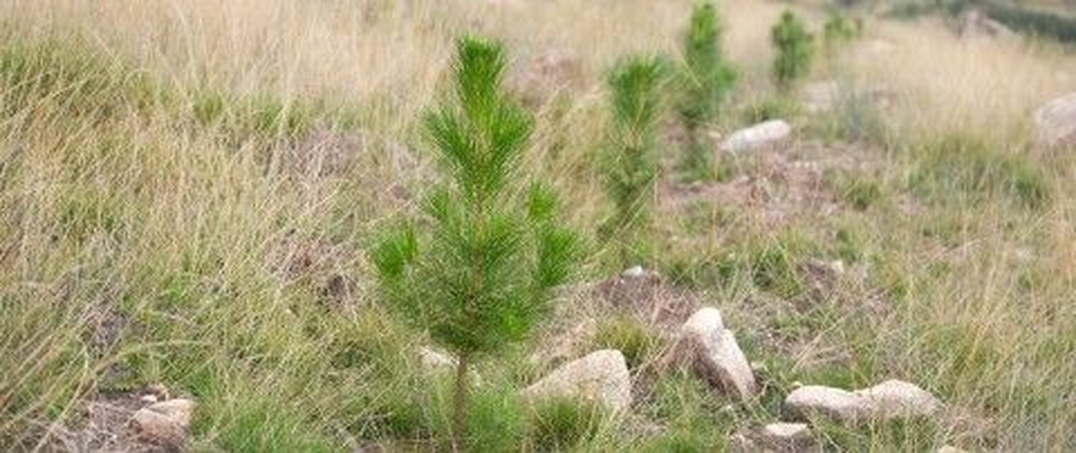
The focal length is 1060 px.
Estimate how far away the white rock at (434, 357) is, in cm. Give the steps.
Opposite edges: (417, 352), (456, 364)
True span ~ 12.2 cm
Span in pixels = sqrt((456 - 417)**2 + (364 - 352)**2) = 41 px
Distance from the camera = focal length * true span / span in pixels = 1060 * 12.2 / 41 = 315.4 cm
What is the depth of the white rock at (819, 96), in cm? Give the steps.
Opposite edges: (802, 95), (840, 95)
True span ~ 27.2 cm
Span in pixels = 840 - 802 = 38 px
Distance from the camera = focal length * true span / span in pixels = 1060 * 27.2 / 38 = 758.7 cm
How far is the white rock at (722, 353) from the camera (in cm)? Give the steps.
Opposite edges: (699, 308), (747, 400)
True span ~ 33.6 cm
Span in pixels = sqrt((747 - 699)**2 + (400 - 308)**2) = 104 px
Distance from the camera = focal length * true span / span in pixels = 1060 * 33.6 / 104 = 342.5 cm
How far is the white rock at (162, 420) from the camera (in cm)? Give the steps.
Opposite edges: (130, 418), (191, 418)
True span ~ 14.9 cm
Span in pixels = 191 - 130 = 61 px
Distance from the camera = focal length * true span / span in pixels = 1060 * 14.9 / 61 = 258.9 cm
